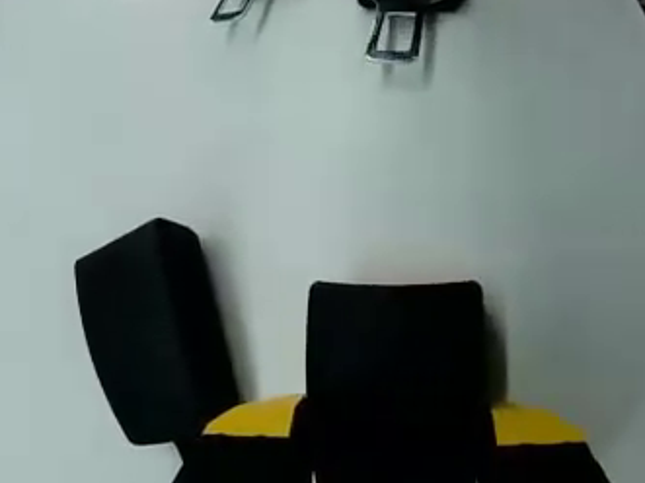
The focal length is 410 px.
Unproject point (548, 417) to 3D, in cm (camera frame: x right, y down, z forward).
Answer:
(5.2, 4.4, 8.2)

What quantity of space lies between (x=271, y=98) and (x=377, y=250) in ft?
0.270

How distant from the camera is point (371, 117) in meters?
0.158

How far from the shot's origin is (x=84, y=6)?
0.248 meters

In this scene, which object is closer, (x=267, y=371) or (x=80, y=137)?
(x=267, y=371)

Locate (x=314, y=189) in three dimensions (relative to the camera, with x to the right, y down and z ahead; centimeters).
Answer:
(-0.3, -1.9, 15.6)

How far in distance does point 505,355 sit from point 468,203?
55 millimetres

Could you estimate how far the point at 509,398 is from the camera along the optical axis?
0.120m

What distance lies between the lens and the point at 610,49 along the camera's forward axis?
138 mm

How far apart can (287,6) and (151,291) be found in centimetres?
15.1

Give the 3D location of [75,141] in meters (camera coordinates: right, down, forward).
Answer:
(-0.144, -0.052, 0.202)

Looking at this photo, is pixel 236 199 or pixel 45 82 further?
pixel 45 82

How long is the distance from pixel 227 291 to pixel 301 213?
0.135 ft

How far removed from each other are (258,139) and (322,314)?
3.45 inches

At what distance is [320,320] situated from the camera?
112mm

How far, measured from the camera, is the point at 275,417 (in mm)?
94

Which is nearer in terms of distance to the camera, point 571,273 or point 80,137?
point 571,273

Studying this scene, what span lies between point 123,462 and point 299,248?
0.126 m

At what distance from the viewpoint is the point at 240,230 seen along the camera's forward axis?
0.523 feet

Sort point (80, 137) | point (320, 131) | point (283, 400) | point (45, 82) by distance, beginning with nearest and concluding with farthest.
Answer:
point (283, 400) → point (320, 131) → point (80, 137) → point (45, 82)

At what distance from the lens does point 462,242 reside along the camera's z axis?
137mm

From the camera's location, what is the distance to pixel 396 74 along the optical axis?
160 mm

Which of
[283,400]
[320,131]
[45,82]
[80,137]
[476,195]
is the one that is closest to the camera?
[283,400]
